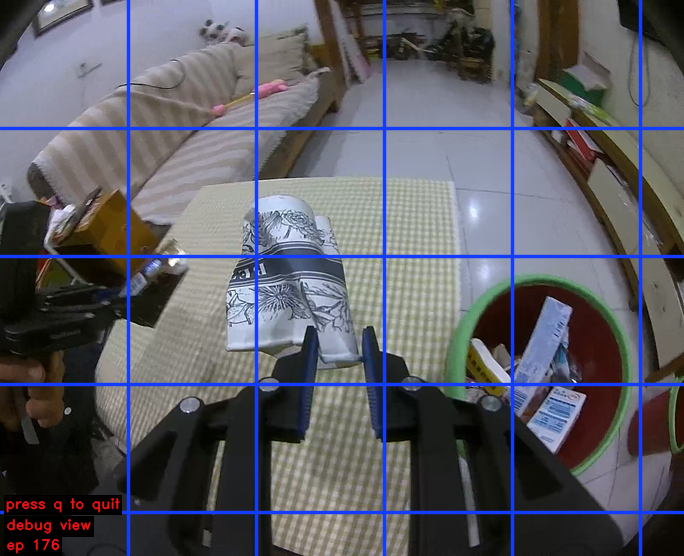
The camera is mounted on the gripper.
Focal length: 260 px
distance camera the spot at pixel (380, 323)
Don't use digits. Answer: twenty-eight centimetres
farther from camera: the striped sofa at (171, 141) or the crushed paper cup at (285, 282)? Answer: the striped sofa
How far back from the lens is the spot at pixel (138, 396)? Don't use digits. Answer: twenty-six centimetres
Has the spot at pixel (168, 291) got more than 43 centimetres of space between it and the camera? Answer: no
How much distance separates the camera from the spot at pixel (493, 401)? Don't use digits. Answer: six centimetres
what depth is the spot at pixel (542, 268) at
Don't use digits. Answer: seventy-four centimetres
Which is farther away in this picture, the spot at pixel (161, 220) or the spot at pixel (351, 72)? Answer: the spot at pixel (351, 72)
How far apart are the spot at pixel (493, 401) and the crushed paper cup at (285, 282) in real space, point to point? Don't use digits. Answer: ten centimetres
